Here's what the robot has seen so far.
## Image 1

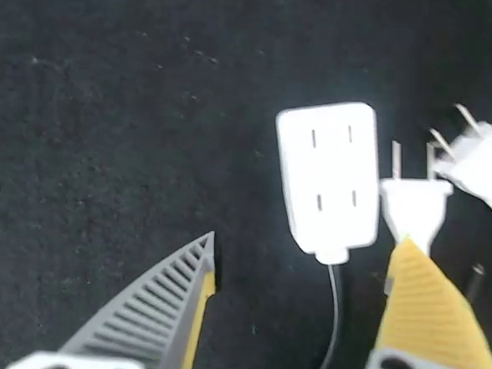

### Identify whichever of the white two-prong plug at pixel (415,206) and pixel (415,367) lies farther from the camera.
the white two-prong plug at pixel (415,206)

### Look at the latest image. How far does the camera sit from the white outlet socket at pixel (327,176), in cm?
12.8 centimetres

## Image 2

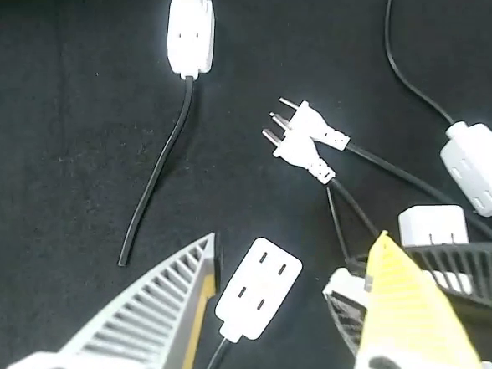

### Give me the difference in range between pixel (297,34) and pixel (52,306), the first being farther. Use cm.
5.1 centimetres

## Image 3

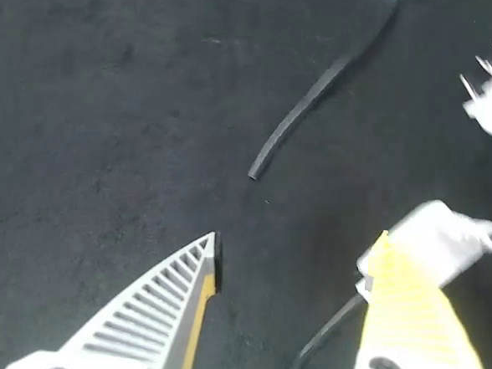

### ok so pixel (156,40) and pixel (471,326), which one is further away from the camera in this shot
pixel (156,40)

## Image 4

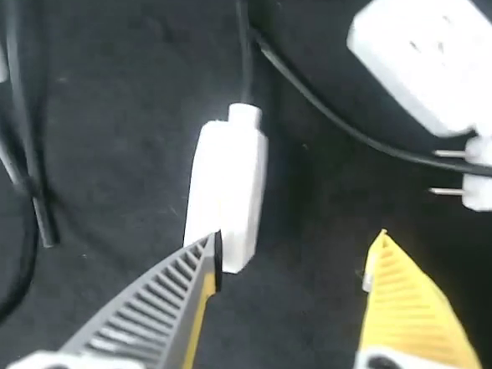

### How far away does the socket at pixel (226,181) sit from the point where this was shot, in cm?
12.7 centimetres

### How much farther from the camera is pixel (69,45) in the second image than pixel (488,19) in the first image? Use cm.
14.3 centimetres

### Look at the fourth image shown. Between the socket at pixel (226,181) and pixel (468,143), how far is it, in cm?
8.5 centimetres

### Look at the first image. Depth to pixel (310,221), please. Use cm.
13.3 centimetres

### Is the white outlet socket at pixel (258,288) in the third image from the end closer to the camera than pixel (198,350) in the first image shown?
no

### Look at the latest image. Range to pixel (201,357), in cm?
15.7 centimetres

